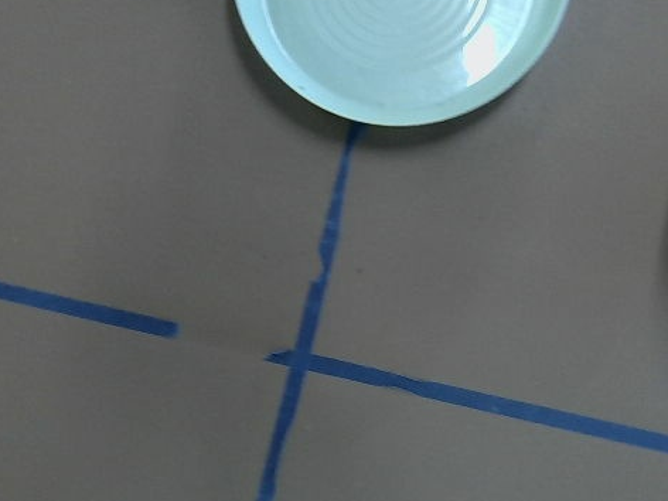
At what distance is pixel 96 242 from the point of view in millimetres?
378

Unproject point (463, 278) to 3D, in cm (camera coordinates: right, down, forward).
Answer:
(7.3, 1.6, 37.1)

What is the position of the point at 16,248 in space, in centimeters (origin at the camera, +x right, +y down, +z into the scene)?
(-18.4, -0.1, 37.9)

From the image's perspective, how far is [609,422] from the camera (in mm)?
363

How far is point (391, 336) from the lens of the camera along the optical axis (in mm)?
369

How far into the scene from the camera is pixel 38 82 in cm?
38.6

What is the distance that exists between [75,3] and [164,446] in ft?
0.860

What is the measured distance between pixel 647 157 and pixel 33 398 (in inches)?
14.80

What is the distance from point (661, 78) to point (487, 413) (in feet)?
0.704

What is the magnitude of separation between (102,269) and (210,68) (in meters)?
0.132

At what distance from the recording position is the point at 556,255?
0.370 metres

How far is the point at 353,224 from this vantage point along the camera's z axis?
1.229 feet

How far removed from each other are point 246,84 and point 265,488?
0.232 m

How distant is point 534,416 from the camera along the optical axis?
36.4 cm

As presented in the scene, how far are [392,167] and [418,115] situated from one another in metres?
0.032

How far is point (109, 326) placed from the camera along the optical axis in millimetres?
374

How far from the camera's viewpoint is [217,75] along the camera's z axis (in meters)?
0.383

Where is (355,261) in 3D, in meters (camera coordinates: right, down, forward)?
(0.013, 0.006, 0.373)
